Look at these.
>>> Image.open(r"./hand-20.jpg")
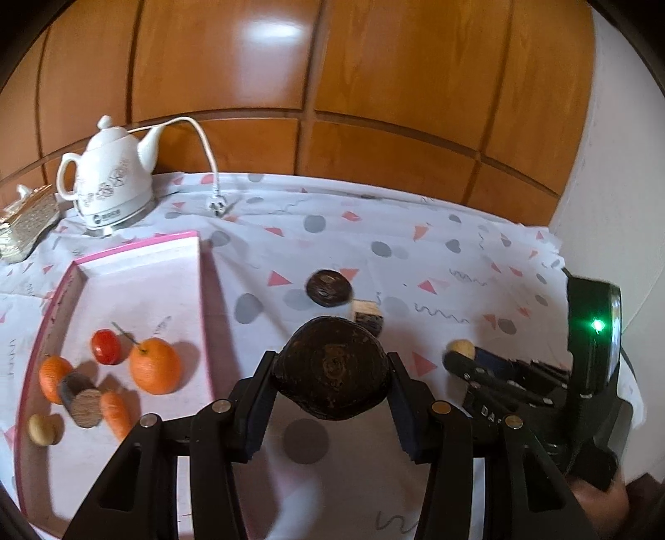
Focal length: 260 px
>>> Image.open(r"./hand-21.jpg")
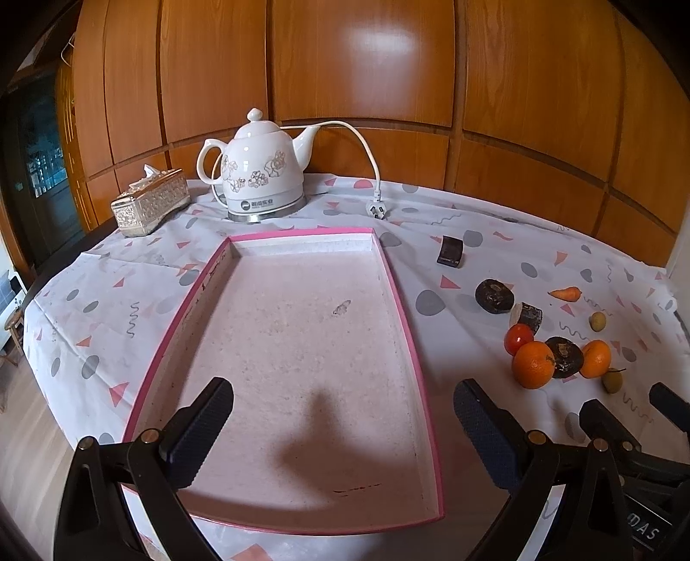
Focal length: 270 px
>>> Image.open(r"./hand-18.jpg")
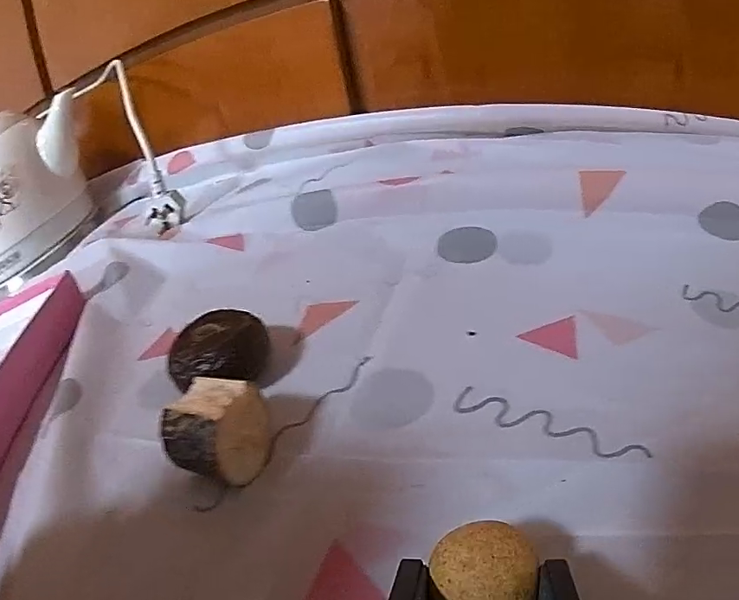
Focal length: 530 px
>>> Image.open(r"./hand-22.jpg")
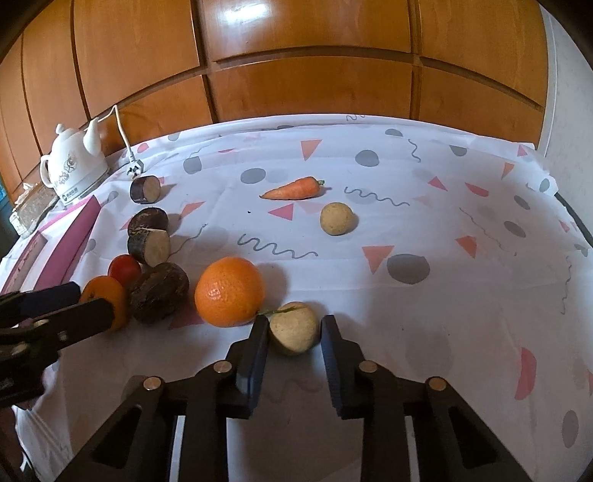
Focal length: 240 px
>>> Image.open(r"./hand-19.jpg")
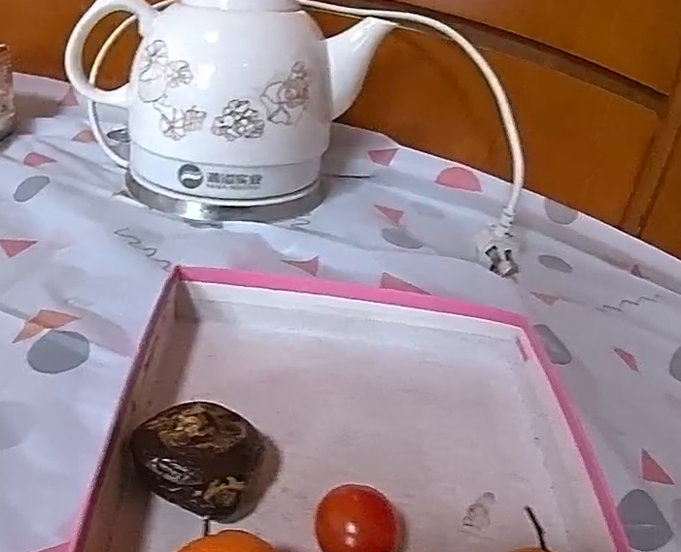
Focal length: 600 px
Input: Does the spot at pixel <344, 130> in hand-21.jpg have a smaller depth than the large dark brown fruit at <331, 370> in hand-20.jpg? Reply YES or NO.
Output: NO
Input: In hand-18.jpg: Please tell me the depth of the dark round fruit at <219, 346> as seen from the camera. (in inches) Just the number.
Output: 8.0
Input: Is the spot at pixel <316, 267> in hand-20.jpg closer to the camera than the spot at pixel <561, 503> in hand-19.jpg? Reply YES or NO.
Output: NO
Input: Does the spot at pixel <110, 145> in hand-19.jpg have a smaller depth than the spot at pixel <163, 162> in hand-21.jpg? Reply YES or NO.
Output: YES
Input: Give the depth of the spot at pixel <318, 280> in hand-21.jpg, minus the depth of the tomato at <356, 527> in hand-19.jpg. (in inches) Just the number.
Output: 3.9
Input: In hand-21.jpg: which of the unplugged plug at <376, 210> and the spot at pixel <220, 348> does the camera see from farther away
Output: unplugged plug at <376, 210>
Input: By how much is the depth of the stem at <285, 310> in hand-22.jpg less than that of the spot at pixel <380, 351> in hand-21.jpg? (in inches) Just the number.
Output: 3.6
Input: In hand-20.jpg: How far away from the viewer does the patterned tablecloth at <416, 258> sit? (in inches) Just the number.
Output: 14.0
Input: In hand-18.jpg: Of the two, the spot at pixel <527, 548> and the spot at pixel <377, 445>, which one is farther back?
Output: spot at pixel <377, 445>
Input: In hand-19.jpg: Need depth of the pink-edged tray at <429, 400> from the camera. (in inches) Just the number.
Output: 11.0
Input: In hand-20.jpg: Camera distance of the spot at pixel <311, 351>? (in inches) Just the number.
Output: 4.2
